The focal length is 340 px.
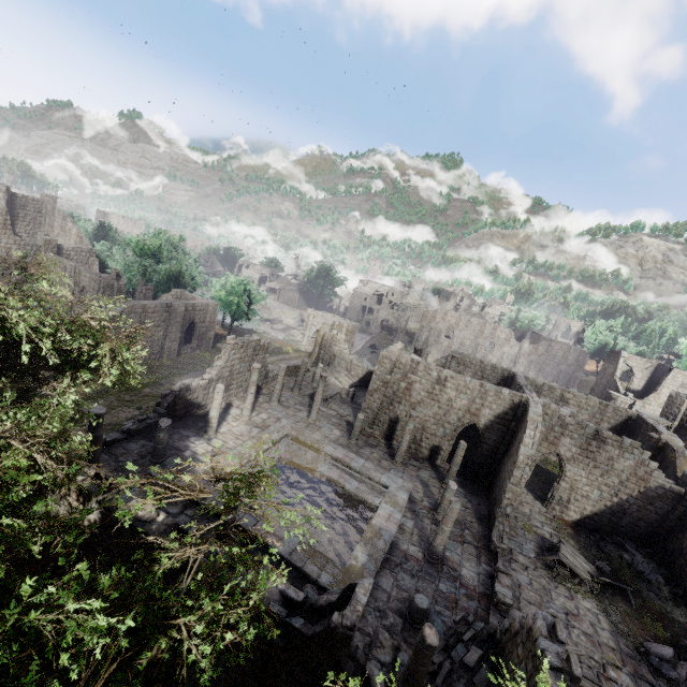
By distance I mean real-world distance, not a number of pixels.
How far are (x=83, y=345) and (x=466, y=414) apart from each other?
73.6 ft

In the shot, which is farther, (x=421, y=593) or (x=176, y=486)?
(x=421, y=593)

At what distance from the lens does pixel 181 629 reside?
4.18 meters

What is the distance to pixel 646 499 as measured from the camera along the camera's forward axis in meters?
20.8

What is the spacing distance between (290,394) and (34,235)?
1734 inches

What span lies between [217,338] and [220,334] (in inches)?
84.5

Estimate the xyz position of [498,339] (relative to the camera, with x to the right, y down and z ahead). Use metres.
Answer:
(30.54, -0.74, 67.62)

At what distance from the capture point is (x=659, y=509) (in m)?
20.6

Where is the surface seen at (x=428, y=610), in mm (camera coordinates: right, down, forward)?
(3391, 10599, 13648)

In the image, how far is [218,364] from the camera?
930 inches

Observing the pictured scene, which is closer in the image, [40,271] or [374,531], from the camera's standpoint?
[40,271]

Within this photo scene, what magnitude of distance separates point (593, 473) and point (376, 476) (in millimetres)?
13811

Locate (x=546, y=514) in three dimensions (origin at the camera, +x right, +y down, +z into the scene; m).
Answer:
(13.43, 11.30, 22.67)

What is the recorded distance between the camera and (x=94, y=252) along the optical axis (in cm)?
4444

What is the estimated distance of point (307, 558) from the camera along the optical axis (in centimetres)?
1397

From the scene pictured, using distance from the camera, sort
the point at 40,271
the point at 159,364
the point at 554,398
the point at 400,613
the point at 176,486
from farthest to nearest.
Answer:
the point at 159,364
the point at 554,398
the point at 400,613
the point at 40,271
the point at 176,486

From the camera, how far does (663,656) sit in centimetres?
1416

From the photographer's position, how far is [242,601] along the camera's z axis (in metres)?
4.34

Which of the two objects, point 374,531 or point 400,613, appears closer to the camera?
point 400,613

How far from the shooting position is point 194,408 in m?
22.6

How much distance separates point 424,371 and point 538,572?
12.9m

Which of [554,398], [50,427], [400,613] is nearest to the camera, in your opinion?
[50,427]

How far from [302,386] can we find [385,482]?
46.3 ft
